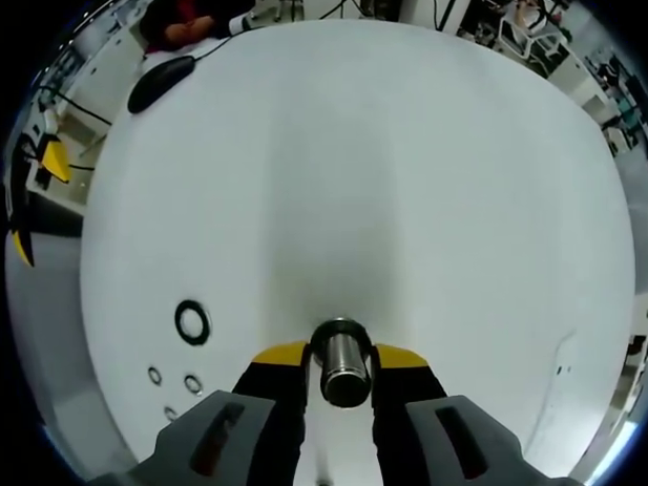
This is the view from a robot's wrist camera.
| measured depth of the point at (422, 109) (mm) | 158 |
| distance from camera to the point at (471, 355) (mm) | 125 |
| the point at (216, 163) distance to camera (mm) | 157 |
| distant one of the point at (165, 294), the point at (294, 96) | point at (294, 96) |
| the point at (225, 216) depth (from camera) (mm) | 149 |
